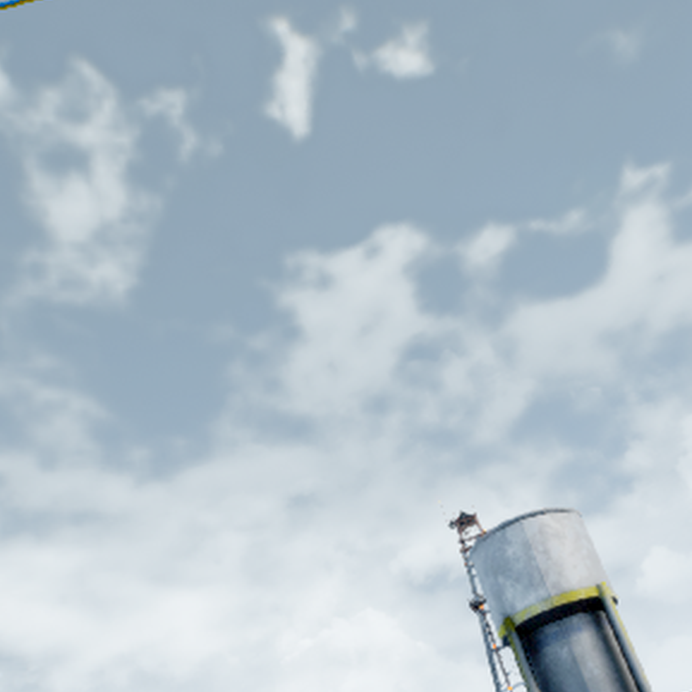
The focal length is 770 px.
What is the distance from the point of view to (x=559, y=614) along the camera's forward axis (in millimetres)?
22206

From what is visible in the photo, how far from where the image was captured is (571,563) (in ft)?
75.3

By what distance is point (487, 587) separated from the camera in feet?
79.5

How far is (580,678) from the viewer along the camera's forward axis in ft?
69.2

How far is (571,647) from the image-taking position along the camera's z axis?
21683 mm

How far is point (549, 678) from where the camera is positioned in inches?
852
